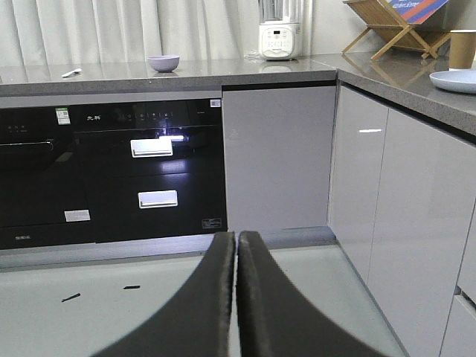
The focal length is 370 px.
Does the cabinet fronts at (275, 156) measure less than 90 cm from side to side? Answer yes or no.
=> Yes.
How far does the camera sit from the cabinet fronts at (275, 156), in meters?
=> 1.567
